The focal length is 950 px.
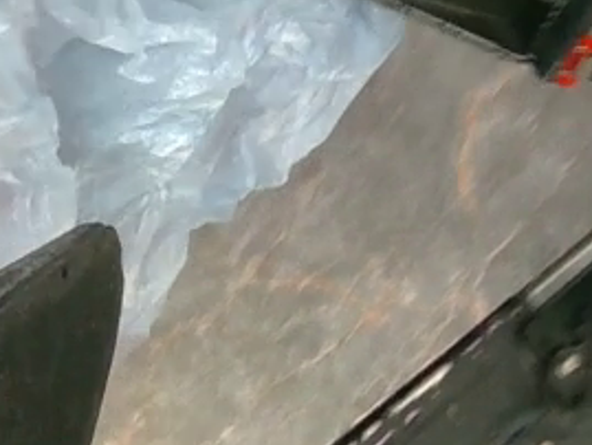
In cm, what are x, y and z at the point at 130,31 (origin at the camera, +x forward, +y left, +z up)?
(24.8, 4.2, 5.0)

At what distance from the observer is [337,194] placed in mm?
549

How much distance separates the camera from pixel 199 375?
494mm

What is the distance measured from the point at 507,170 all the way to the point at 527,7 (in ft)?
1.08

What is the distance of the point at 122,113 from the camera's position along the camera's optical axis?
0.875 ft

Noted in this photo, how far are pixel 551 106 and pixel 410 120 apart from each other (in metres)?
0.12

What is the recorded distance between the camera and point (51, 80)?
257mm

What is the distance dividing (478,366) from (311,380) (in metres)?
0.11

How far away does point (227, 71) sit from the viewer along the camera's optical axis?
27.7cm

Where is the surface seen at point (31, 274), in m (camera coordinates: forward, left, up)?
(0.124, 0.032, -0.006)

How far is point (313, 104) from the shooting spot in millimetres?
323

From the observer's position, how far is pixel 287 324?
20.43 inches

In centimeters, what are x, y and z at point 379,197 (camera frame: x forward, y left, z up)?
(56.1, -5.0, 1.6)

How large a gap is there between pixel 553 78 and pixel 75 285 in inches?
7.58

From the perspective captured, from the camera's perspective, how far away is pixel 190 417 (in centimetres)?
48.7

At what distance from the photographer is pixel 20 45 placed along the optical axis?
237 millimetres

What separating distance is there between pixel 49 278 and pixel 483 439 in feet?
1.52
